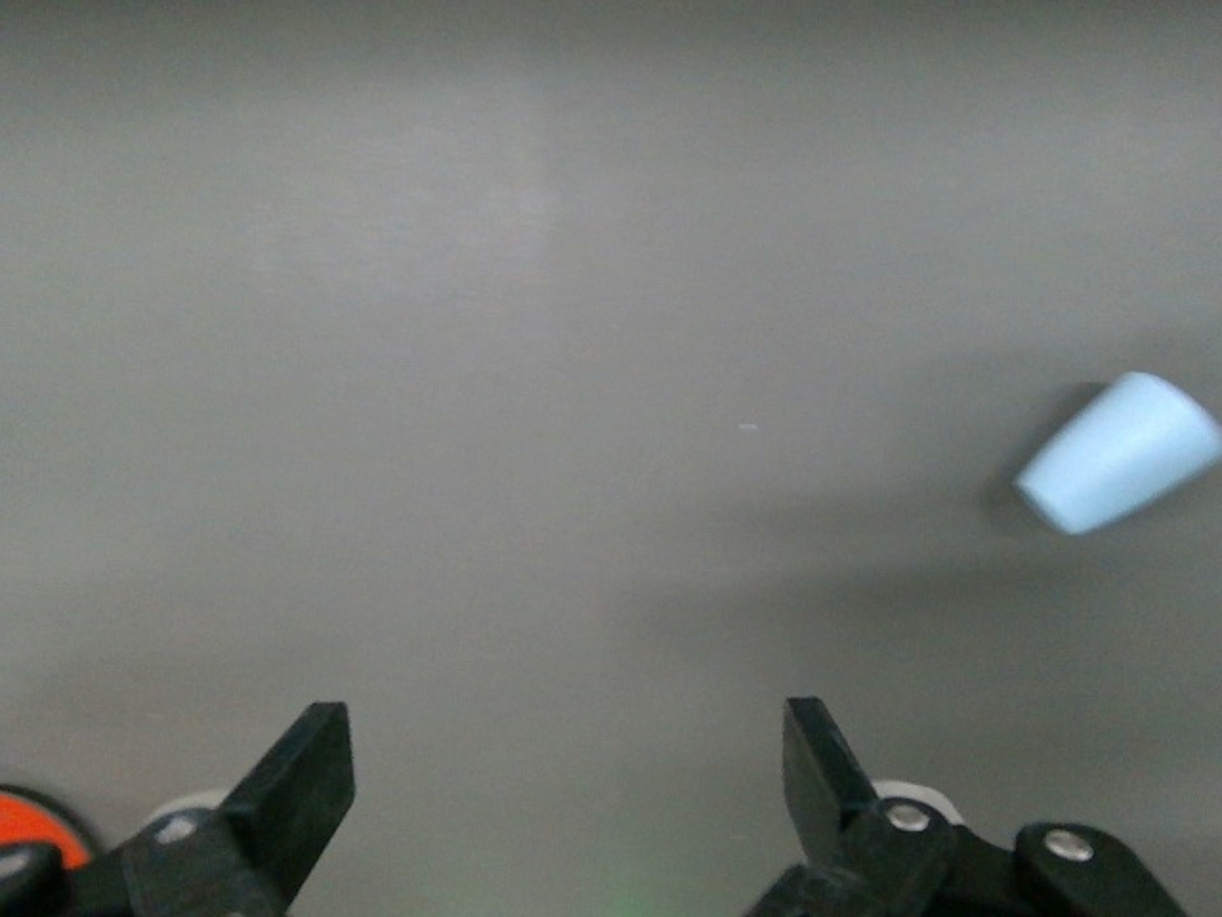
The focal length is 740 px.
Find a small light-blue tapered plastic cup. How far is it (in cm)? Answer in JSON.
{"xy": [1142, 438], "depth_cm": 48.8}
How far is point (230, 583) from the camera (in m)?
0.590
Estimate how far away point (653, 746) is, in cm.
61.1
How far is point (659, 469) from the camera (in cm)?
56.4
